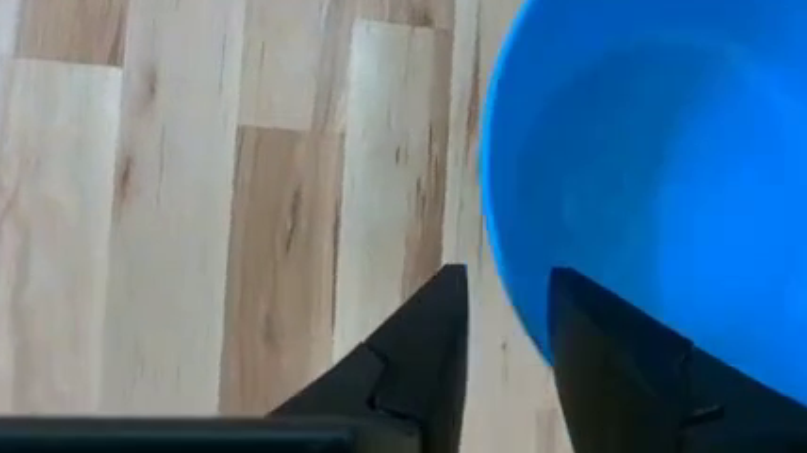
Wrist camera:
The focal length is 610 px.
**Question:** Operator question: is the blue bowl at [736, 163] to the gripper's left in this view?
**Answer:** No

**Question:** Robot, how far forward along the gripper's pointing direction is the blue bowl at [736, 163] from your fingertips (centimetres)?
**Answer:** 4.8 centimetres

